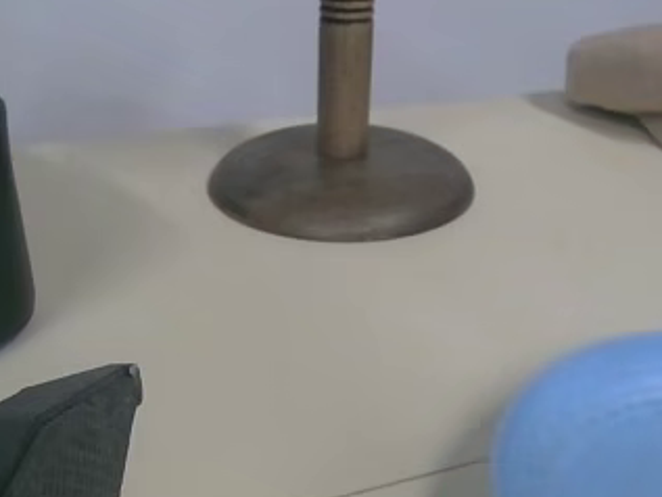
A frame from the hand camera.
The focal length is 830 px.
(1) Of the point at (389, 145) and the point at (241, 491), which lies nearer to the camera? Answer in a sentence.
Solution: The point at (241, 491) is closest.
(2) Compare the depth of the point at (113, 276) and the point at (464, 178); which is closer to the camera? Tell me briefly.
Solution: The point at (113, 276), by the look of it.
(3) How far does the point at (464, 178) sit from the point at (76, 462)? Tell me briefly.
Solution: Close to 16.5 inches.
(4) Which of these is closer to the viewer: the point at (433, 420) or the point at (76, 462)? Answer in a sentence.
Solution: It looks like the point at (76, 462) is nearer.
